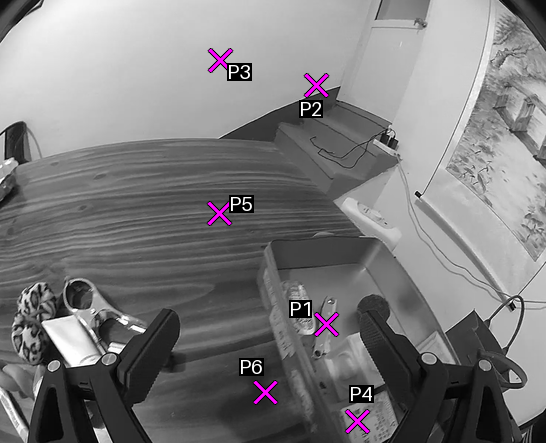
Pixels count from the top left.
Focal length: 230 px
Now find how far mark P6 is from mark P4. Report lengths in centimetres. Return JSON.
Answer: {"value_cm": 9}
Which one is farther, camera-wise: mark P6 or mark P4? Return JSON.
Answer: {"value": "mark P6"}
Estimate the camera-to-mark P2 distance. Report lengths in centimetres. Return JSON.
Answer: {"value_cm": 165}
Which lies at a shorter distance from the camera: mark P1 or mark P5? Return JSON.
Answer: {"value": "mark P1"}
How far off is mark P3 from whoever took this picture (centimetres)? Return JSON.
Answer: {"value_cm": 131}
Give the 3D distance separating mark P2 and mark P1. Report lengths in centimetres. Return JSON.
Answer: {"value_cm": 195}
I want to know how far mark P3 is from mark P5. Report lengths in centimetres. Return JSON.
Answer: {"value_cm": 155}
